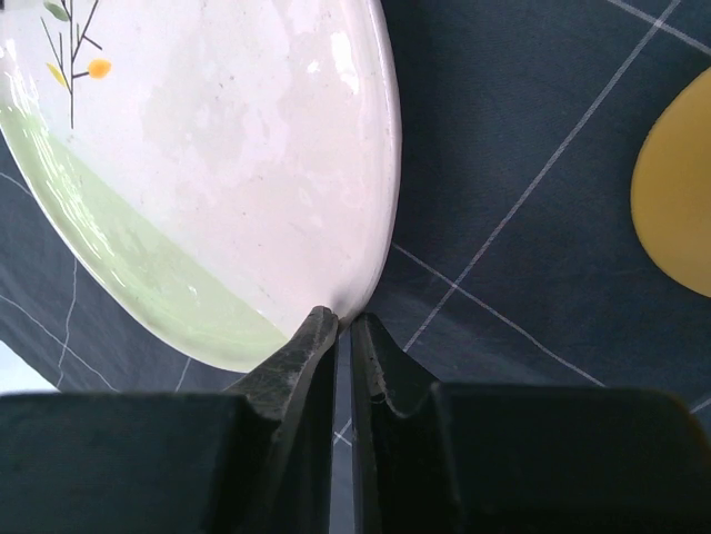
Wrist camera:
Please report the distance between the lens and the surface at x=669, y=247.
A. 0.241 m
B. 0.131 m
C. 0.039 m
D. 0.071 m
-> B
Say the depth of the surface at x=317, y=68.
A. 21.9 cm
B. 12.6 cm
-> B
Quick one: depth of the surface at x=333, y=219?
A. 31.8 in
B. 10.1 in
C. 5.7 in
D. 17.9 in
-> C
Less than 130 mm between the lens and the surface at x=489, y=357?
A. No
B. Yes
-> A
